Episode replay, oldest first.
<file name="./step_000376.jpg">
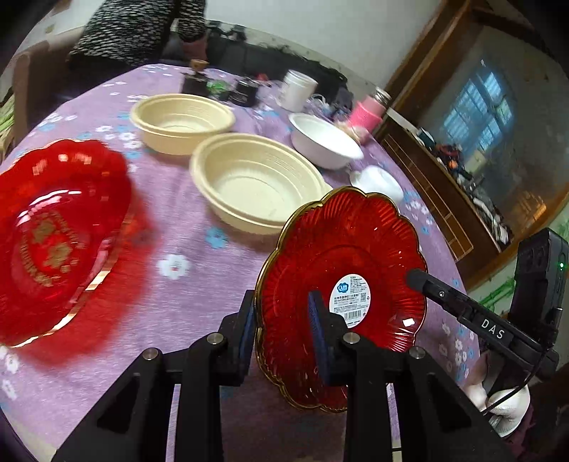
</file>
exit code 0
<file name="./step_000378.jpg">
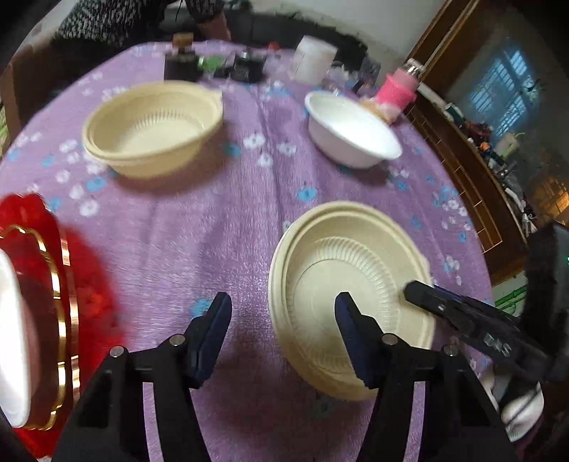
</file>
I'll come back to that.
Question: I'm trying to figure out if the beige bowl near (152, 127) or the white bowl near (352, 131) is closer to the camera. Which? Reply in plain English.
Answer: Should be the beige bowl.

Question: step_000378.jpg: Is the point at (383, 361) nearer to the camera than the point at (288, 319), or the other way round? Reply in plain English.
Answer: The point at (383, 361) is the nearer one.

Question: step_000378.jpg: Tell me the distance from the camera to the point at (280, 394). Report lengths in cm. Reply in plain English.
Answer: Depth: 12.5 cm.

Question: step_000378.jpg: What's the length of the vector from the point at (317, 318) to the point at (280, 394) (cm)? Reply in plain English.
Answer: Just about 6.5 cm.

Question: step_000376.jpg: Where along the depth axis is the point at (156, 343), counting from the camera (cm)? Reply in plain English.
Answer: The depth is 12.0 cm.

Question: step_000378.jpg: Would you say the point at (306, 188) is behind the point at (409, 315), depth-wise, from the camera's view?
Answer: yes

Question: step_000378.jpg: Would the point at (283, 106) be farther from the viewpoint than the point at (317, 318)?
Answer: yes

